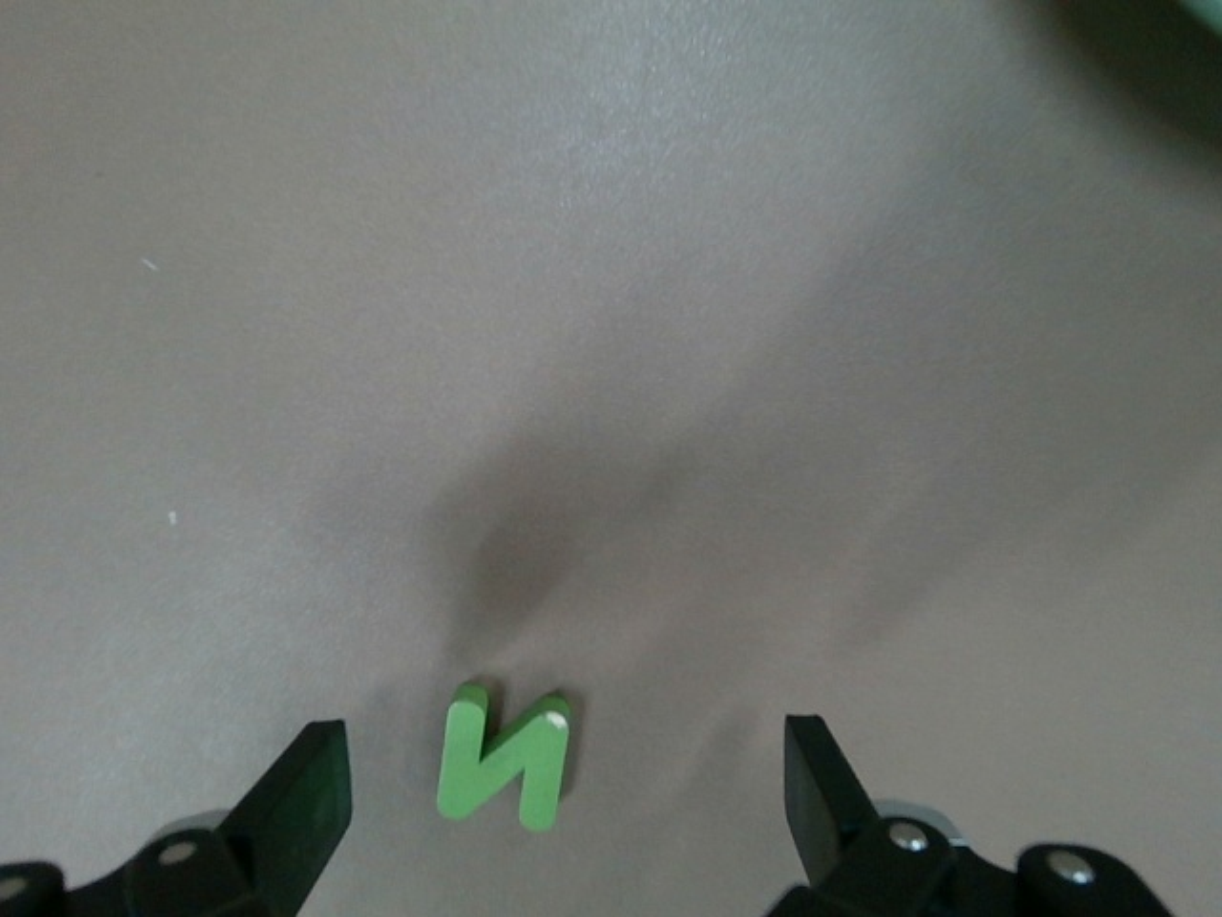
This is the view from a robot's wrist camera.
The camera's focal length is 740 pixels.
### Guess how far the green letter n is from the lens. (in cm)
17.9

